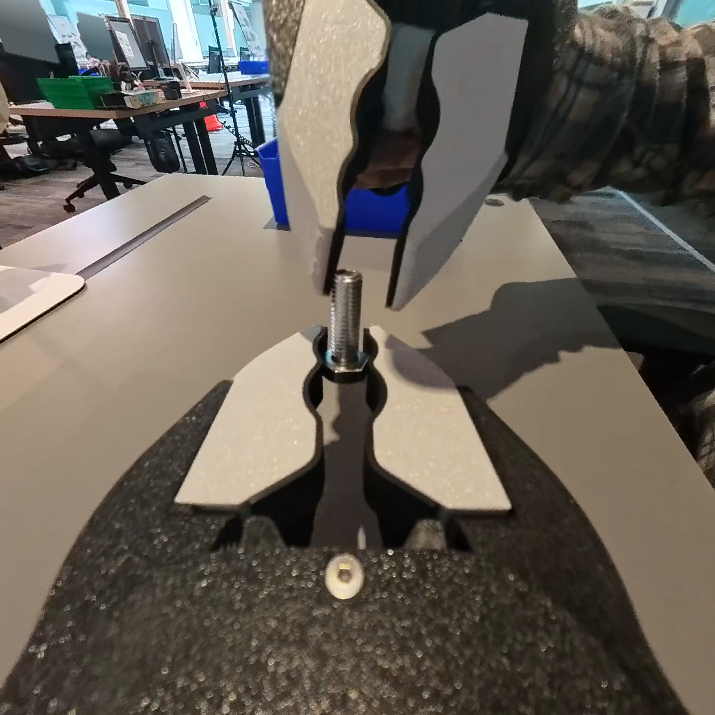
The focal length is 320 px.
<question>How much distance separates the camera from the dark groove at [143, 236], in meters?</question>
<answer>0.471</answer>
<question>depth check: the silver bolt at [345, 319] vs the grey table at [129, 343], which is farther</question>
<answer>grey table</answer>
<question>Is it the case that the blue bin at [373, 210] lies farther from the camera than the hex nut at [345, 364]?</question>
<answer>Yes</answer>
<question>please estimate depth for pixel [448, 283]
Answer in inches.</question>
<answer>15.1</answer>
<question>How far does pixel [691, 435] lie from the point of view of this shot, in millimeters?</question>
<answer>342</answer>
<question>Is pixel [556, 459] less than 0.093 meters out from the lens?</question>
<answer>No</answer>
